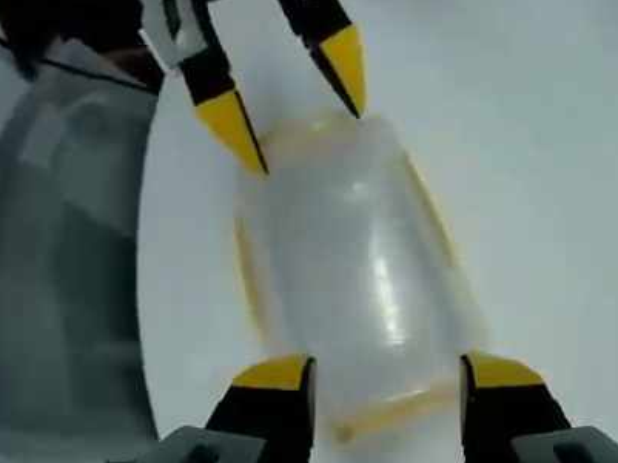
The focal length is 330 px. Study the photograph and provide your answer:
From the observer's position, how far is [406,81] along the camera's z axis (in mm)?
297

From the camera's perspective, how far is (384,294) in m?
0.23

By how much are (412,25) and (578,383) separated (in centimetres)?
42.3

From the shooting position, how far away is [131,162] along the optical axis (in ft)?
1.17

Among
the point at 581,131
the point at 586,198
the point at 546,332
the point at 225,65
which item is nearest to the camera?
the point at 225,65

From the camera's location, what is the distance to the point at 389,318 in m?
0.22

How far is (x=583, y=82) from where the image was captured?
0.24m

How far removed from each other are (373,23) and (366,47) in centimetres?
5.5

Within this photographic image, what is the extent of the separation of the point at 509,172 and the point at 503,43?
0.640ft

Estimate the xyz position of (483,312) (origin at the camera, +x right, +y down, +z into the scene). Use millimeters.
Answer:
(118, 60, 199)

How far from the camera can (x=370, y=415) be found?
0.20 m

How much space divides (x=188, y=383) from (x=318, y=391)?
110mm

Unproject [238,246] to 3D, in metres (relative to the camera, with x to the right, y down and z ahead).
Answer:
(-0.060, 0.013, 0.271)

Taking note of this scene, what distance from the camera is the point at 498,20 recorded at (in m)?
0.31

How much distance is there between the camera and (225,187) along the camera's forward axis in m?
0.30

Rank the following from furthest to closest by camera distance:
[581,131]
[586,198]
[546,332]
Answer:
1. [581,131]
2. [586,198]
3. [546,332]

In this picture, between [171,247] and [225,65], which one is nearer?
[225,65]

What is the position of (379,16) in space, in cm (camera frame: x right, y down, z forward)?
(8.1, -28.4, 35.8)

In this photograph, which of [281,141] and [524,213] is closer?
[524,213]

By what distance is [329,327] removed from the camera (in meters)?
0.23

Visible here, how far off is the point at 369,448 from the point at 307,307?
0.365ft

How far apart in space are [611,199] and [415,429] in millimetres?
253

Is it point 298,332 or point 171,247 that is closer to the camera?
point 298,332
